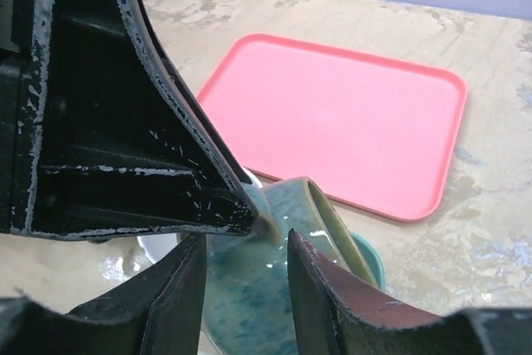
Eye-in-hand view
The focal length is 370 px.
in the frame, does the pink tray @ column 365, row 123 sit left or right of the speckled green mug?
Right
With the wrist camera held in place, toward which side should the white bowl @ column 155, row 245 be moved to centre it horizontally in the image?
Right
The speckled green mug is staying where it is; to get the white bowl @ column 155, row 245 there, must it go farther from the camera or closer to it?
Closer
To be at the pink tray @ column 365, row 123, must the speckled green mug go farther from the camera or closer to it?
Farther
